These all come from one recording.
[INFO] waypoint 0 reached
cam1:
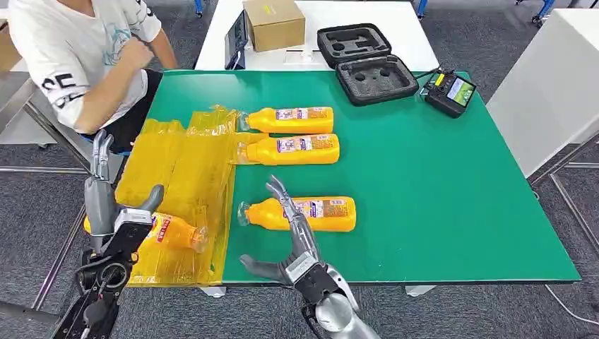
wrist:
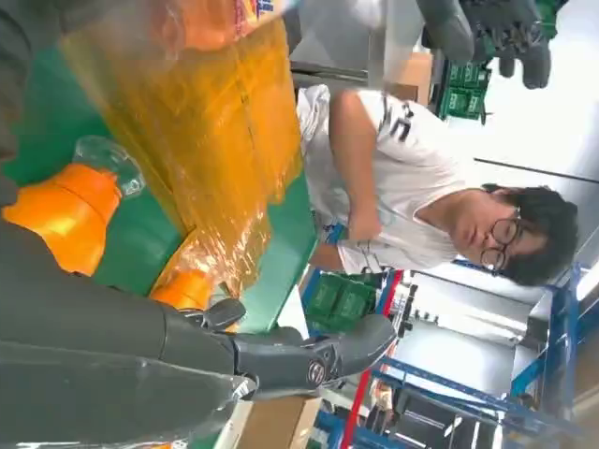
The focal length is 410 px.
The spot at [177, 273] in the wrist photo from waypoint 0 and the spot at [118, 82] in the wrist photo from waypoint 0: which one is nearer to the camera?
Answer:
spot at [118, 82] in the wrist photo from waypoint 0
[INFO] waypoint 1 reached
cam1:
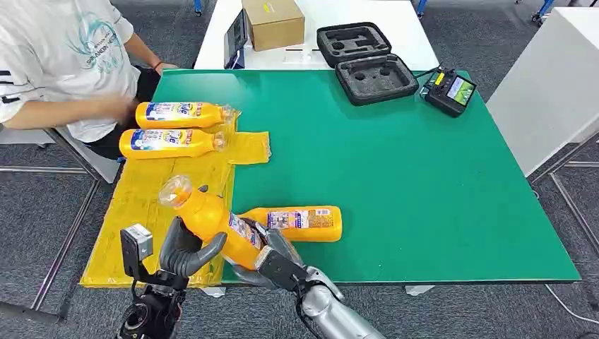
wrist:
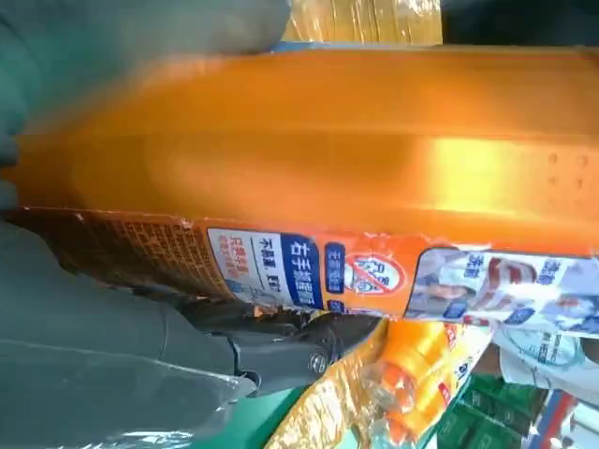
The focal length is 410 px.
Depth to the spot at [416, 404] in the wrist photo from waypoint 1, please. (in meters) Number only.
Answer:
0.513
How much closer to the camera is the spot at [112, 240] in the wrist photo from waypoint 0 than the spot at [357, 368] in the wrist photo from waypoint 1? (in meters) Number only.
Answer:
0.066
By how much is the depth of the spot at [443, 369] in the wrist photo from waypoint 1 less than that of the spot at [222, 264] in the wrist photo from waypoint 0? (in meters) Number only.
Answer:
0.101
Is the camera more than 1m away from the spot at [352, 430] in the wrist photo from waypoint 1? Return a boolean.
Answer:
false
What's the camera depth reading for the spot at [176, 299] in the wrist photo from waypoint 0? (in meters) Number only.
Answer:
0.467
